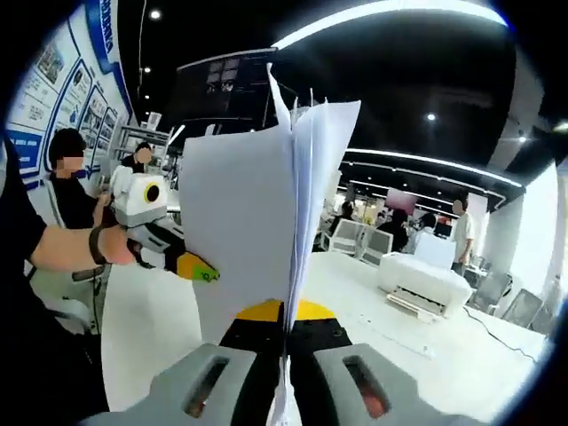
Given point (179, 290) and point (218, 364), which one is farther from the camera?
point (179, 290)

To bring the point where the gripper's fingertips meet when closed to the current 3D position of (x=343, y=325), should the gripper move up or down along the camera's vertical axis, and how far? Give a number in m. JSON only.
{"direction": "down", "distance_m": 0.221}

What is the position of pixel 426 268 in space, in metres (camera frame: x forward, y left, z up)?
(0.569, -0.569, -0.212)

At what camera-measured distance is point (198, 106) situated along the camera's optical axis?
0.677 metres

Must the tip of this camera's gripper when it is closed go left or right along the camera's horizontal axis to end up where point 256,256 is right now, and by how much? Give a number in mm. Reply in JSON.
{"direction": "left", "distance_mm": 36}

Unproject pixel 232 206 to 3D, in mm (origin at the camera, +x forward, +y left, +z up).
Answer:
(159, 46, 8)

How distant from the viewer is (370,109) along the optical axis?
8.658 feet

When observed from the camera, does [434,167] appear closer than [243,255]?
No

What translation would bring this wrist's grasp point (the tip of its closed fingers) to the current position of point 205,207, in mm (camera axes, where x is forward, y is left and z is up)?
(42, 88, 64)

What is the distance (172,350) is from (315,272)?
614 mm

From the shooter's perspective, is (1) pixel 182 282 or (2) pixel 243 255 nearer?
(2) pixel 243 255

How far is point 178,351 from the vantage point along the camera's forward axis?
0.203 meters

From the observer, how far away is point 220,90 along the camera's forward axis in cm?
62.8

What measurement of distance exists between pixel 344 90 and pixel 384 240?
236.0 cm

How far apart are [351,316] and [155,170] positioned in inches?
192.28

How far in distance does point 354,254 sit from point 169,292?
2797 millimetres

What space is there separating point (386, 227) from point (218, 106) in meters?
2.407

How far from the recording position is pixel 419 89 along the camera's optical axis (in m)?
1.619

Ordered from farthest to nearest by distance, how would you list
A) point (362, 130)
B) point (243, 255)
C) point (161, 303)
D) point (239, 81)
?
point (362, 130) → point (239, 81) → point (161, 303) → point (243, 255)

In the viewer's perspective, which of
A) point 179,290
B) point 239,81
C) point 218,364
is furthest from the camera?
point 239,81

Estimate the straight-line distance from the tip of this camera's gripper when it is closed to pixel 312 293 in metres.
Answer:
0.468

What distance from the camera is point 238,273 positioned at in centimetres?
17.8

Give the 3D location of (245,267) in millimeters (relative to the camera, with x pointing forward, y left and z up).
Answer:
(173, 38, -50)

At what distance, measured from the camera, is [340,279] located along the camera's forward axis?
0.717 m

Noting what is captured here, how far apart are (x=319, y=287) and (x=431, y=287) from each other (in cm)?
44.5

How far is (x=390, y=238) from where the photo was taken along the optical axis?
6.812ft

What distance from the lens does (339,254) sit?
44.71 inches
